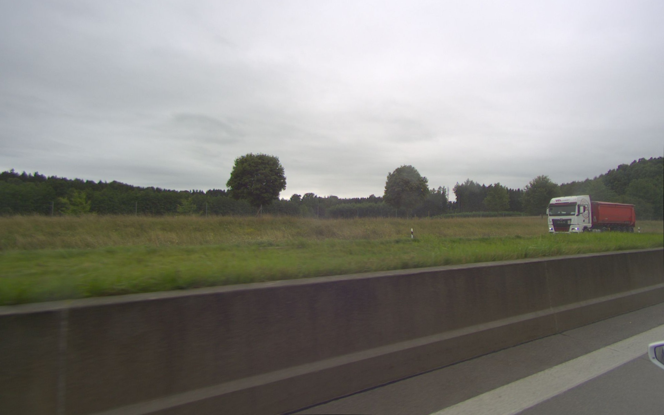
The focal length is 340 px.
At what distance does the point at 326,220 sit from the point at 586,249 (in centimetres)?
2578

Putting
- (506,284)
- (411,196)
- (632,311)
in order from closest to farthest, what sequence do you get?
(506,284) → (632,311) → (411,196)

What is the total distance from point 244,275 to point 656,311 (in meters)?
6.48

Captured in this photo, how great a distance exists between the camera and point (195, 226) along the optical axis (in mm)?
25464

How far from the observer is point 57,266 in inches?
133

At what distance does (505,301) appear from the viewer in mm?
4064

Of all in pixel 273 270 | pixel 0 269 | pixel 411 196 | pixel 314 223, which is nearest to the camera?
pixel 273 270

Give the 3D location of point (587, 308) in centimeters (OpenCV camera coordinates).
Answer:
(361, 135, 486)

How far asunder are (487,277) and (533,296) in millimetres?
790

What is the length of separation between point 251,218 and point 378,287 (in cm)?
2674

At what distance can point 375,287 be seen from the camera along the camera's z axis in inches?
127

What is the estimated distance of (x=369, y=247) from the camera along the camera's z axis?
221 inches

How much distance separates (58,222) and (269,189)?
1912cm

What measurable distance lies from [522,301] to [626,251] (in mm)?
3387

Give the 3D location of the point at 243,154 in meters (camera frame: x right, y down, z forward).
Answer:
(-10.31, -6.12, 38.78)

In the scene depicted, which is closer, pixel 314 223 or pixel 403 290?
pixel 403 290

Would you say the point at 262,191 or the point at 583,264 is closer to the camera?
the point at 583,264

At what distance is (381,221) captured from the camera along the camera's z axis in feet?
116

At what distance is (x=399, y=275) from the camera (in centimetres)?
344

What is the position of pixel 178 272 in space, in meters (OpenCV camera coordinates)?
(-1.30, 0.50, 2.85)

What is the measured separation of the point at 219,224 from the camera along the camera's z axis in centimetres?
2679

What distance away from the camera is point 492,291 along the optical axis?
399 centimetres

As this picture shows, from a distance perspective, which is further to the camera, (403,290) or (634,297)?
(634,297)
